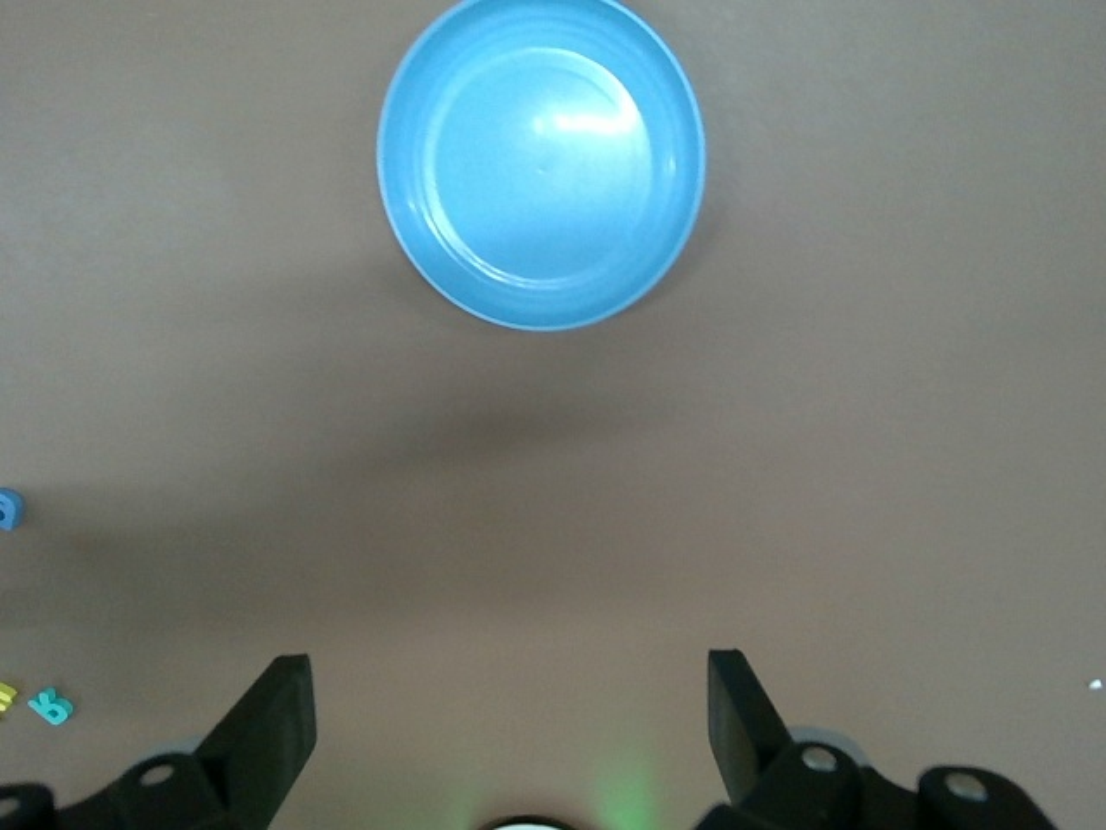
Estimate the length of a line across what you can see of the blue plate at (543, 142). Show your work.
Physical size ≈ 19.6 cm
Edges: (379, 165), (704, 165)
Size in pixels = 704 − 379 = 325 px
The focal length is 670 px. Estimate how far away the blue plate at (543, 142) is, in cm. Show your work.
Depth = focal length × physical size / size in pixels = 670 × 19.6 / 325 = 40.4 cm
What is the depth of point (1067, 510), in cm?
48.1
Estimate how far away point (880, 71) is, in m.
0.389
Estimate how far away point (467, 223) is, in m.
0.433
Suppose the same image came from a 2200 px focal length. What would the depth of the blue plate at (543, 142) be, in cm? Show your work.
Depth = focal length × physical size / size in pixels = 2200 × 19.6 / 325 = 132.7 cm
